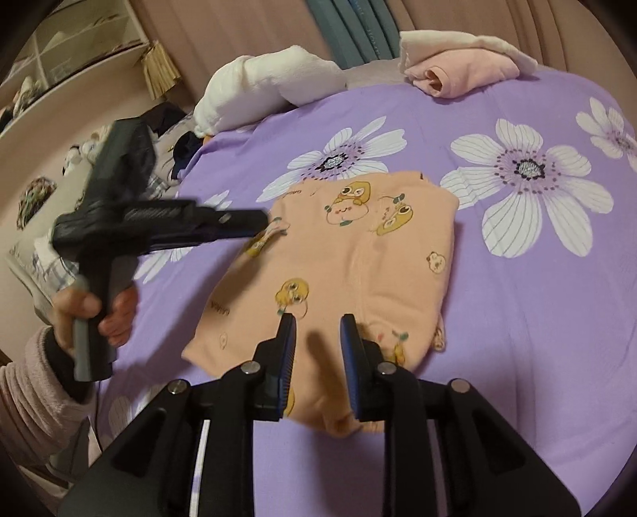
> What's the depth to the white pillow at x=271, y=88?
The depth is 457 mm.
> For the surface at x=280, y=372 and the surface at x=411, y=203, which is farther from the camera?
The surface at x=411, y=203, it's more distant.
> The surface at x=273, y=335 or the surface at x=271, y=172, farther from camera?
The surface at x=271, y=172 sits farther back.
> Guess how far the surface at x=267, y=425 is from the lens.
It's about 131 mm away.
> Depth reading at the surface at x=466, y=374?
About 109 mm from the camera.
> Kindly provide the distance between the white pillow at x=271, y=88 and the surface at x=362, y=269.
It comes to 523 mm.
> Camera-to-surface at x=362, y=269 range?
The camera is 157 mm from the surface at x=362, y=269.
